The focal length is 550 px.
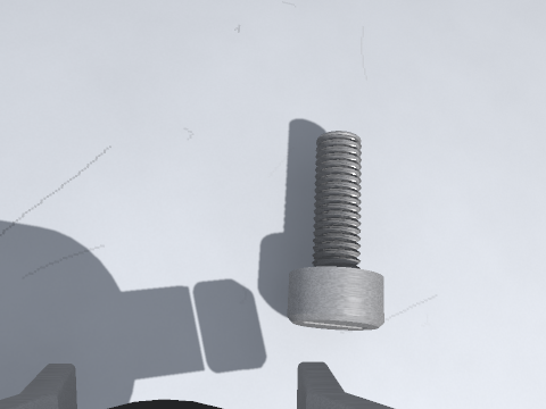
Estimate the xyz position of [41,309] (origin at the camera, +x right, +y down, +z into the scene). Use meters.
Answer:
(-0.071, 0.032, 0.167)

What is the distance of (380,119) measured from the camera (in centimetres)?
22.4

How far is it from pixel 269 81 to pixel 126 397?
0.12 m

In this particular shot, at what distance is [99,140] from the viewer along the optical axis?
0.616 feet

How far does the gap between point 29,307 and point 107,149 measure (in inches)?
2.28

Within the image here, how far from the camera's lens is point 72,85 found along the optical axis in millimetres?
190

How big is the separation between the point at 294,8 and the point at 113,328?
14.4 centimetres

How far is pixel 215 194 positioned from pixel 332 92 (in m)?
0.07

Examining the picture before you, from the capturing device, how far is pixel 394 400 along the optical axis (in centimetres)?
19.3

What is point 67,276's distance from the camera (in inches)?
6.79

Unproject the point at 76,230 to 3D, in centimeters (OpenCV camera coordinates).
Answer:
(-6.4, 0.8, 17.7)

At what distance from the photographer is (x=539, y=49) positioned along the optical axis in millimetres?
261

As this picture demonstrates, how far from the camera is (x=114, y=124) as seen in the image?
19.1 cm

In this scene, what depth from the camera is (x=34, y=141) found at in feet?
0.59
